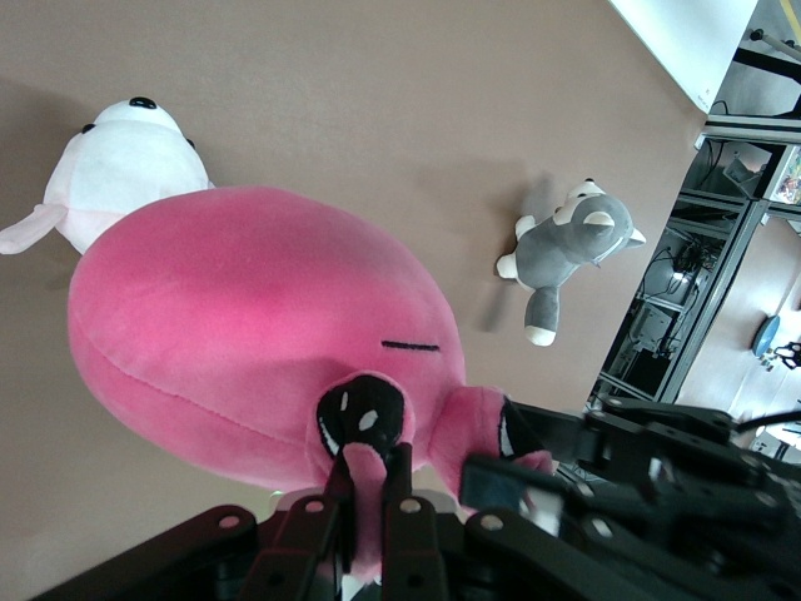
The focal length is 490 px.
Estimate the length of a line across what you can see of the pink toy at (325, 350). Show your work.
Actual span ≈ 11.5 cm
Endpoints: (172, 451), (432, 280)
Apparent span = √((432 - 172)² + (451 - 280)²) = 311 px
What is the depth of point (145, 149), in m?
0.307
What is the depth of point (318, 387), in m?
0.164
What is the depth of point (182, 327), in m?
0.162
